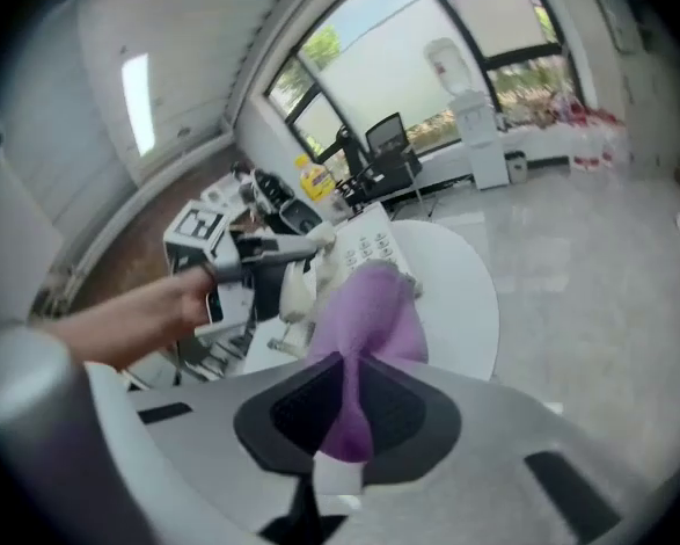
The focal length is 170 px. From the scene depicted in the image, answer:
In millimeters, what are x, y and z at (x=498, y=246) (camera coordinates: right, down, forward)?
(986, -158, 842)

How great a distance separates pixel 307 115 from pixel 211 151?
1919 mm

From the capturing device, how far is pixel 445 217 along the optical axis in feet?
4.51

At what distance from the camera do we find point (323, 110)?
1990 millimetres

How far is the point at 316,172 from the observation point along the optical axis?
1.076ft

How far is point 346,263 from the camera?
0.922 feet

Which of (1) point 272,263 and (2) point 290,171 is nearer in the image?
(1) point 272,263

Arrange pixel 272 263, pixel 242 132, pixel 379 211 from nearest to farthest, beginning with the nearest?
1. pixel 272 263
2. pixel 379 211
3. pixel 242 132

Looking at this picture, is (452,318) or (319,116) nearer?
(452,318)

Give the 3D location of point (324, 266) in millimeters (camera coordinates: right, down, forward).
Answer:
(-27, -11, 314)

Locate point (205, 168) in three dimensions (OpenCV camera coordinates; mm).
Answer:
(-2588, -1943, 2580)

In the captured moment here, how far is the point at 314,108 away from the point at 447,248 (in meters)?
3.06

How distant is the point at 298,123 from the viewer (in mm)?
2336

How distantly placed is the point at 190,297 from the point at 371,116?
8.701ft

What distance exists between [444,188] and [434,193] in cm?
12.1

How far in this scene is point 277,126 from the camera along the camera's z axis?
7.550ft

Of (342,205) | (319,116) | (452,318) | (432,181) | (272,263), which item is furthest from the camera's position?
(319,116)

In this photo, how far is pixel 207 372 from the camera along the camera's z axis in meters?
1.88

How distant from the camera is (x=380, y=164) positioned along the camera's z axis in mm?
1649

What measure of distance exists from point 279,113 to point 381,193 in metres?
2.54

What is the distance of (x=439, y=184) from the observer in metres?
1.69

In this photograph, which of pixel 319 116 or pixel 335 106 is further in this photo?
pixel 319 116

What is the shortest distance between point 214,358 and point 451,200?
3519 millimetres
